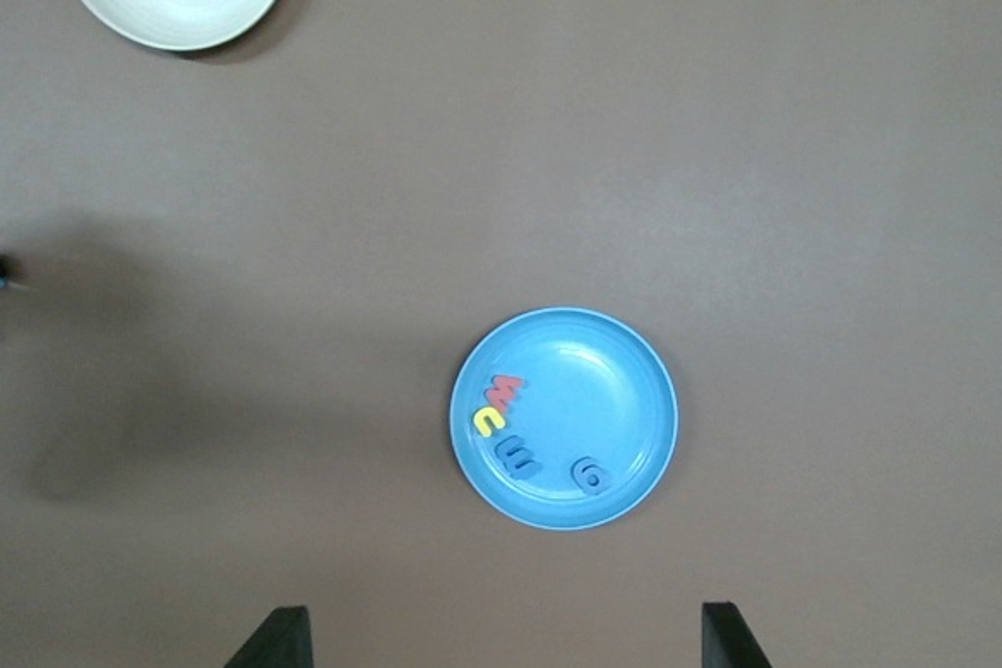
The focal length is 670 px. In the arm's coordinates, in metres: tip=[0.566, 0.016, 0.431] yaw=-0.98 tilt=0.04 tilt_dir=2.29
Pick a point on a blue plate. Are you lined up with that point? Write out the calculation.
Blue plate: pixel (566, 403)
Going straight down, the gripper lands at: (554, 381)
Error right in the picture ≈ 0.011 m
Error up in the picture ≈ -0.019 m
Picture right, in the arm's axes = (cos(yaw), sin(yaw)) = (cos(-0.98), sin(-0.98)) = (0.557, -0.830)
Picture up, in the arm's axes = (-sin(yaw), cos(yaw)) = (0.830, 0.557)
Move = error right × picture right + error up × picture up = 0.011 × (0.557, -0.830) + (-0.019) × (0.830, 0.557) = (-0.010, -0.020) m
Target = tip + move = (0.566, 0.016) + (-0.010, -0.020) = (0.556, -0.004) m
Distance to move = √((-0.010)² + (-0.020)²) = 0.022 m
Lined up (within 0.02 m)? 0.022 ≥ 0.02, so no
